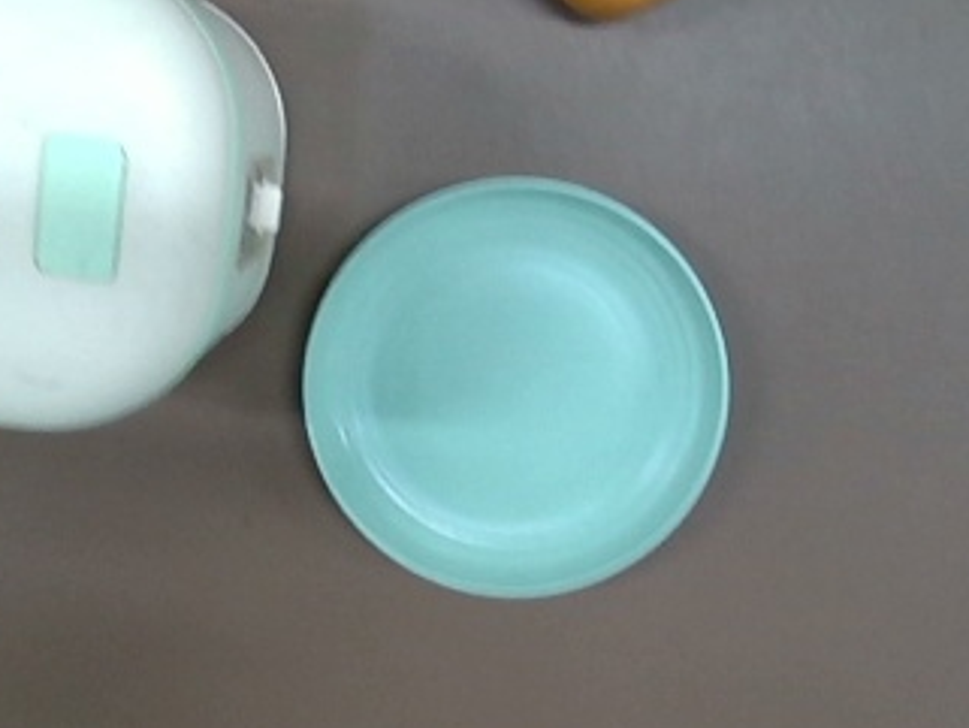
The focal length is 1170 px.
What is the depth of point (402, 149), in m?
0.540
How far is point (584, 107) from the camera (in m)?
0.536
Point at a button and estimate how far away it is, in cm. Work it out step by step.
Position in the image: (79, 188)
Opposite edges: (74, 280), (86, 133)
Span in pixels = √((86 − 74)² + (280 − 133)²) = 147 px
Real span ≈ 4.6 cm
Depth = focal length × real span / span in pixels = 1170 × 4.6 / 147 = 36.6 cm
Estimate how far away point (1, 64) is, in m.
0.352
